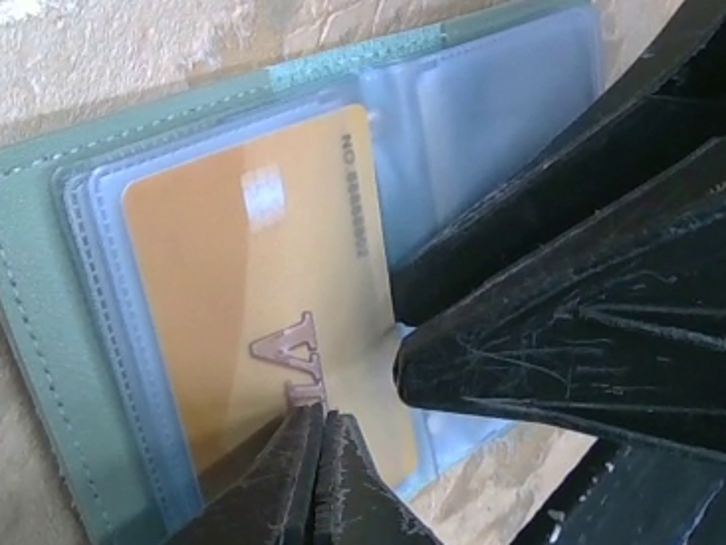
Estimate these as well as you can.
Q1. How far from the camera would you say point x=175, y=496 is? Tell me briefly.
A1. 13.5 cm, roughly.

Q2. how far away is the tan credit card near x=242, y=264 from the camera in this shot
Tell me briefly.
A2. It's about 13.7 cm away.

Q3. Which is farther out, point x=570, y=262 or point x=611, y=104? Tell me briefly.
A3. Point x=611, y=104.

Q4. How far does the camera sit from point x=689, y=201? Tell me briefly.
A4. Around 12.0 cm.

